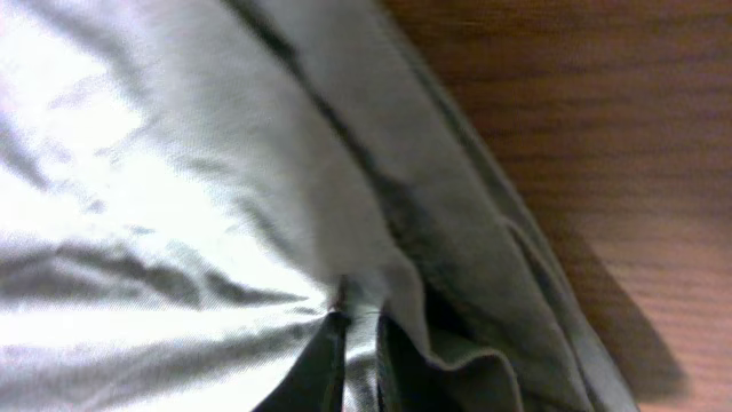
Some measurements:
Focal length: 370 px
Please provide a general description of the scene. A close, somewhat blurry view shows a light grey fabric with creases and layered edges lying on a dark brown wood-grain surface. Part of the fabric is brightly lit, and dark, narrow shapes that may be gripper tips are visible at the bottom edge.
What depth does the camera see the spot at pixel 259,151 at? 79 mm
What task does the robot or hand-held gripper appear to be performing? Handling or folding a cloth
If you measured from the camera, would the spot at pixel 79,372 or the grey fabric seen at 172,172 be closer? the grey fabric seen at 172,172
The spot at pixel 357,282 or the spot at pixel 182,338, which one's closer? the spot at pixel 357,282
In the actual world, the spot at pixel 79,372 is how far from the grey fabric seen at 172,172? 93 mm
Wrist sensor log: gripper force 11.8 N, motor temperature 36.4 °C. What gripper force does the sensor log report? 11.8 N
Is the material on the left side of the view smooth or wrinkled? Wrinkled, with several creases
